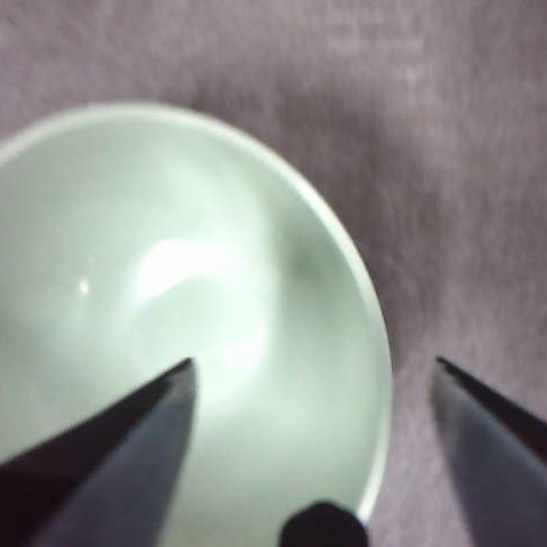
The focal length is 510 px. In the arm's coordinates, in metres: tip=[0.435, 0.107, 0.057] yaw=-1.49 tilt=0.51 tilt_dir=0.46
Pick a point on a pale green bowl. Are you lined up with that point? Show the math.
Pale green bowl: at (125, 239)
Going straight down, the gripper lands at: (335, 361)
Error right in the picture ~ -0.074 m
Error up in the picture ~ 0.041 m
Picture right, in the arm's axes = (cos(yaw), sin(yaw)) = (cos(-1.49), sin(-1.49)) = (0.081, -0.997)
Picture up, in the arm's axes = (-sin(yaw), cos(yaw)) = (0.997, 0.081)
Move = error right * picture right + error up * picture up = -0.074 * (0.081, -0.997) + 0.041 * (0.997, 0.081) = (0.035, 0.077) m
New position = tip + move = (0.435, 0.107) + (0.035, 0.077) = (0.470, 0.184) m
Length of the move = sqrt(0.035**2 + 0.077**2) = 0.085 m
Lined up (within 0.02 m)? 0.085 >= 0.02, so no
